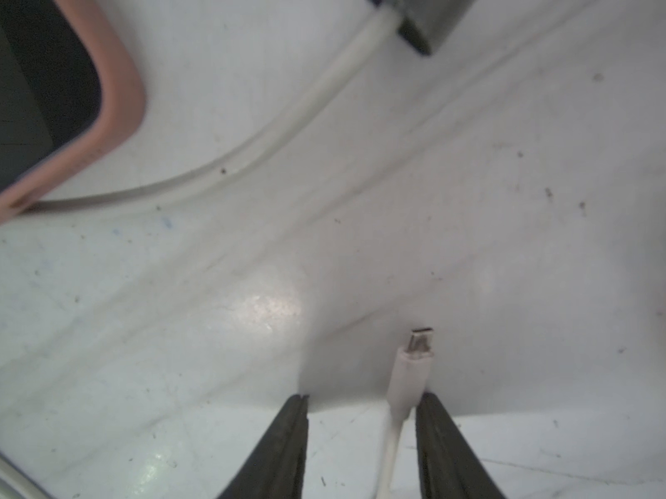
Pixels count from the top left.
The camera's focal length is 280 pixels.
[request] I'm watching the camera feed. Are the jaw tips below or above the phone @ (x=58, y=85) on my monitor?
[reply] below
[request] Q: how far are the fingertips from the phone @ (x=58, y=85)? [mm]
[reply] 109 mm
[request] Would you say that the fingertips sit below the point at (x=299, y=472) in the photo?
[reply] no
